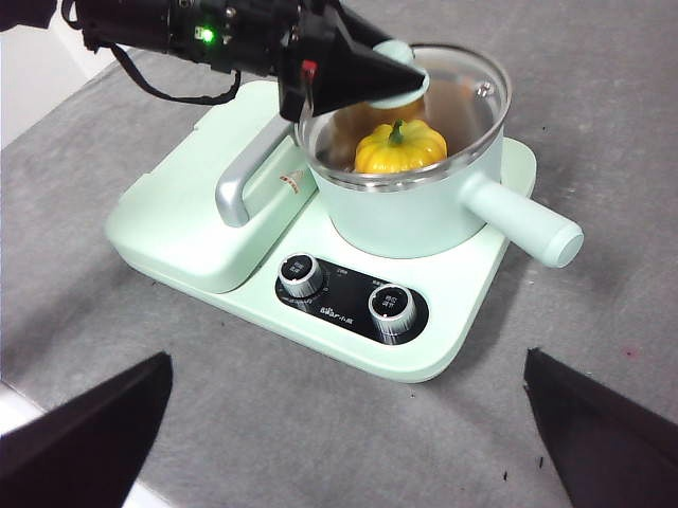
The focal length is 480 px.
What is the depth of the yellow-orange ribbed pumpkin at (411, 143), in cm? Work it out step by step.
Real size ≈ 7.7 cm
Opposite edges: (354, 153), (444, 138)
Apparent size = sqrt((444 - 354)^2 + (153 - 138)^2) = 91 px
Distance from the camera = focal length * real size / apparent size = 480 * 7.7 / 91 = 40.6 cm
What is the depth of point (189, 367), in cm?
43.9
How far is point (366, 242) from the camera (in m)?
0.391
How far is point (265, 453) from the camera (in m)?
0.372
